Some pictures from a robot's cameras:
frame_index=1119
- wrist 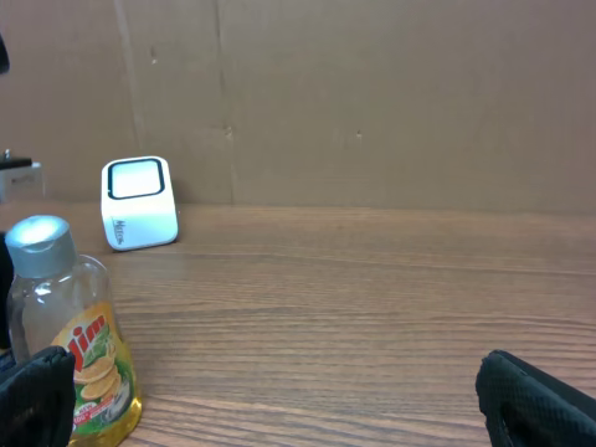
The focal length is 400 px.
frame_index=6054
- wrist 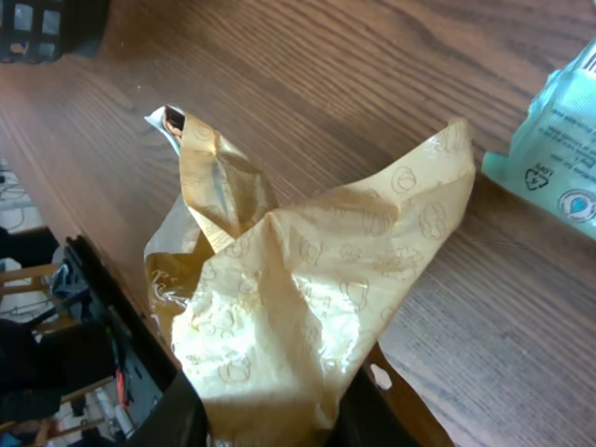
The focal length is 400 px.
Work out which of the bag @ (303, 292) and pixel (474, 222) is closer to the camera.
The bag @ (303, 292)
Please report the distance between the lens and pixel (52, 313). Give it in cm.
41 centimetres
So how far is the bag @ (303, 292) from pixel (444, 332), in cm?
17 centimetres
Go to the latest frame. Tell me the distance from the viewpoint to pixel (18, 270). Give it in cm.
195 centimetres
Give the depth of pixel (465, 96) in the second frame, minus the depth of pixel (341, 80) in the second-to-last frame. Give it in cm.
-36 centimetres
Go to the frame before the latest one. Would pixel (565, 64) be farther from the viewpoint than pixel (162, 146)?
No
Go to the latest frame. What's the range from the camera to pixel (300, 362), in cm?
8 centimetres
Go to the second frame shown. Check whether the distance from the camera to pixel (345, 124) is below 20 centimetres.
No
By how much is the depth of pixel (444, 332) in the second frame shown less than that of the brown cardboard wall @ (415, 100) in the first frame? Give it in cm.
34 centimetres
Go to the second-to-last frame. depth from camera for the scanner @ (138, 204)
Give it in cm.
51 centimetres
